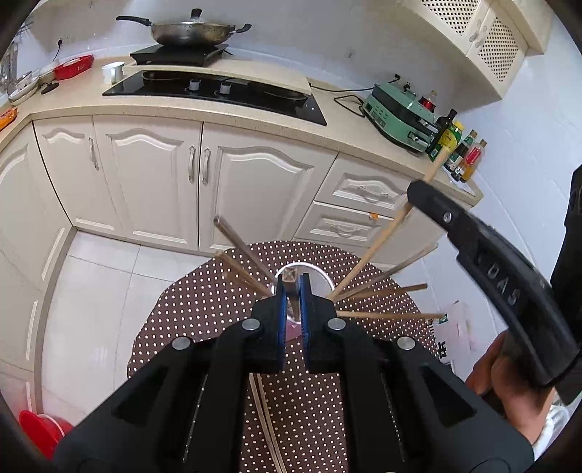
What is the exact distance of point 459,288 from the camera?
822mm

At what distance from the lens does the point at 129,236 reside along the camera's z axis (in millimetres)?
848

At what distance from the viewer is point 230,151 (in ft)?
1.911

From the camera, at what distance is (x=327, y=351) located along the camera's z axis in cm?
6.8

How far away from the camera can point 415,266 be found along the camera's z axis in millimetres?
1139

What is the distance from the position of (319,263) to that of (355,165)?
37.8 centimetres

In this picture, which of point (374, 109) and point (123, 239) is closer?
point (374, 109)

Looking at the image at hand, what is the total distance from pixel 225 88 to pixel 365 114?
592mm

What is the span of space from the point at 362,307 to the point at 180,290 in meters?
0.300

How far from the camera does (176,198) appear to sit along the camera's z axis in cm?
70.0

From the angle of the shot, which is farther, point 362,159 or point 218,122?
point 362,159

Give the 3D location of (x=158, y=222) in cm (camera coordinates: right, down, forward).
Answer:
(-54.3, -1.0, 78.7)

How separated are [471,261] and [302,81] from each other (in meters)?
0.739

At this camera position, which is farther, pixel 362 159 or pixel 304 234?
pixel 304 234

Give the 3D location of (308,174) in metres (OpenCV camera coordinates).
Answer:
(0.046, -0.152, 0.665)

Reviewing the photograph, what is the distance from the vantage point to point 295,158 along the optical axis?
0.619 metres

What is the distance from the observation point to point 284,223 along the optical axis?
2.746 ft

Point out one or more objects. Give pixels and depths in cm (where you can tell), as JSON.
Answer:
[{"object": "dotted table", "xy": [204, 302], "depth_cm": 28.9}, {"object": "dark-tipped chopstick", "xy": [291, 277]}]
